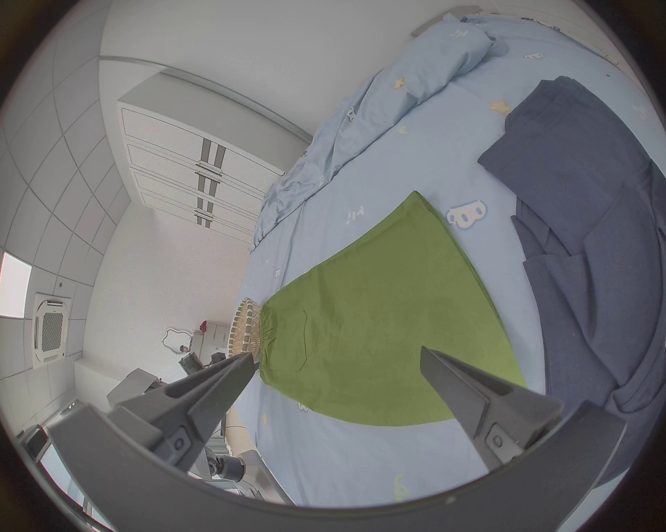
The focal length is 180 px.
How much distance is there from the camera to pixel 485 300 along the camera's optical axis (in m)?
0.143

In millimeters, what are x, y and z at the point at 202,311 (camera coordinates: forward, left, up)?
(2713, 2287, -779)

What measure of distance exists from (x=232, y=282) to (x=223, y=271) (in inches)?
10.44

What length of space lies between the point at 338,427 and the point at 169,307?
360.6 cm

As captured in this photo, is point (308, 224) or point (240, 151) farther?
point (240, 151)

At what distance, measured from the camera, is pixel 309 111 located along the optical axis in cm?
117.2

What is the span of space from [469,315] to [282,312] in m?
0.413

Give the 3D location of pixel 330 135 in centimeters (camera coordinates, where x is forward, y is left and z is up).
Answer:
(54.0, 0.6, 45.9)

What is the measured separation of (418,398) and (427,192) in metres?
0.274

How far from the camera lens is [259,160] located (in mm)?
1131

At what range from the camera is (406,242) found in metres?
0.243

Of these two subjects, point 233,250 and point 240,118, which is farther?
point 233,250

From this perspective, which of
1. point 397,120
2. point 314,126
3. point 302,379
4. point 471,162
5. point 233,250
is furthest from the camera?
point 233,250

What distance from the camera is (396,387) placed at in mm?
177

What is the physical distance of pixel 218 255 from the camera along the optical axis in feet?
8.073

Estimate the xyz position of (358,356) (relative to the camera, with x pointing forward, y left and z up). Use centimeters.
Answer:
(24.2, -3.8, -12.9)

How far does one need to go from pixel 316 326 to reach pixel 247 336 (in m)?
0.299

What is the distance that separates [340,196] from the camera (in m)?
0.458

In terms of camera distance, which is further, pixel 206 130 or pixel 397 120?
pixel 206 130

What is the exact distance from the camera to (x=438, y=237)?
0.205 meters

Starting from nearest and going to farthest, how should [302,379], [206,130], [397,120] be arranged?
[302,379]
[397,120]
[206,130]

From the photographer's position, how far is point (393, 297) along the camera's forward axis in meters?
0.233

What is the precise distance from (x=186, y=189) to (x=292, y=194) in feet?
5.032
